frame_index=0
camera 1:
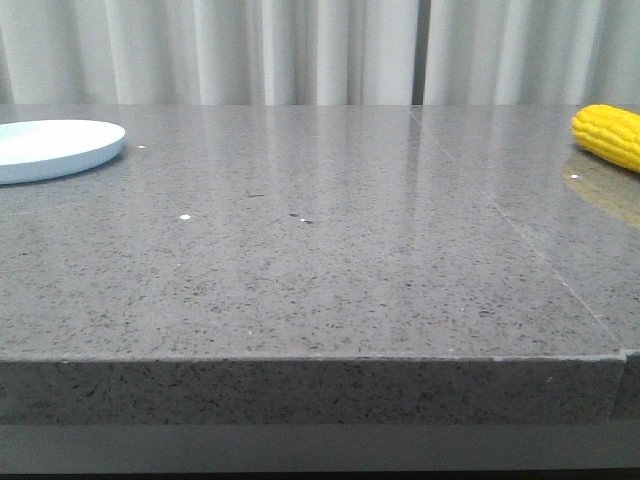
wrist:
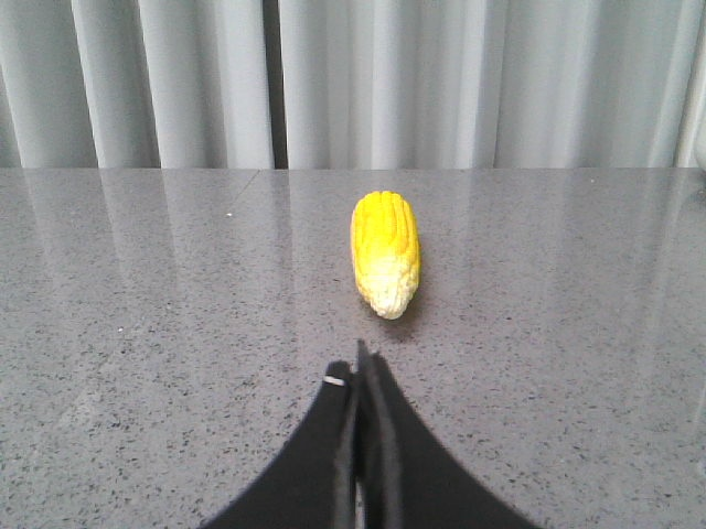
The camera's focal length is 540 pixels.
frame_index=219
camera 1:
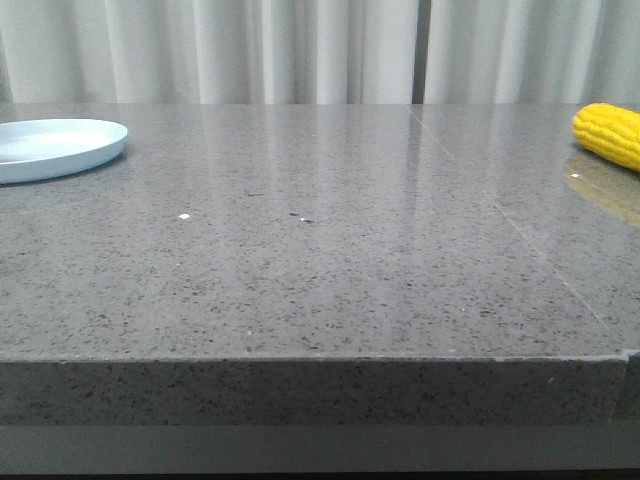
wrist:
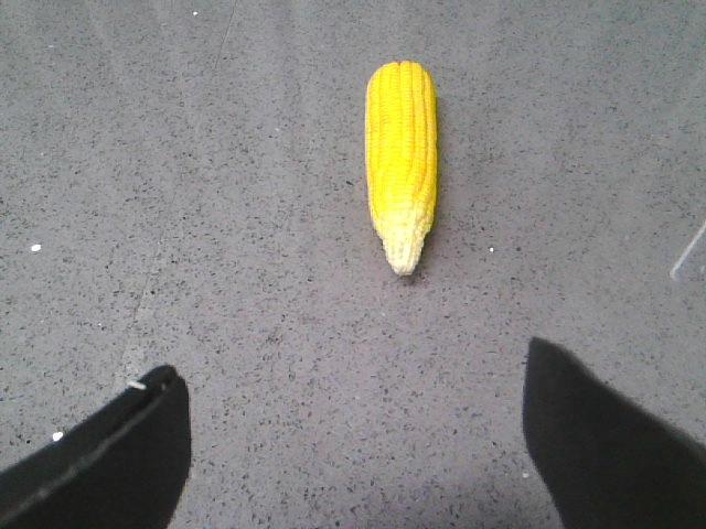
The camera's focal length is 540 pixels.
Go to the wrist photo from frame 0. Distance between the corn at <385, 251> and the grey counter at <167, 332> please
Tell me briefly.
Around 14.3cm.
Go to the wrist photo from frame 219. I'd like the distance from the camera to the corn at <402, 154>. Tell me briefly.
34.5cm or so.
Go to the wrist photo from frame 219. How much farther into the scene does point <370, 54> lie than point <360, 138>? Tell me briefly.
by 6.7cm
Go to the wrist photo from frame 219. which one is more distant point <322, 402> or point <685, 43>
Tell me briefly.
Point <685, 43>, by depth.
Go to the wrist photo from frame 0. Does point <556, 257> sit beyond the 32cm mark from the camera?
yes
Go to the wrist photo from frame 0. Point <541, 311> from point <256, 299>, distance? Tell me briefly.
18.9cm
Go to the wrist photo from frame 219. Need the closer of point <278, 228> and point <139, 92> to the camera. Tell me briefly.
It's point <278, 228>.
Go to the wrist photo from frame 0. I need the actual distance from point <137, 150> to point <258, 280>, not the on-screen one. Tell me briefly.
roughly 45.2cm
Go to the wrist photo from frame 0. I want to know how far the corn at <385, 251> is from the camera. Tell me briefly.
Looks like 33.9cm.
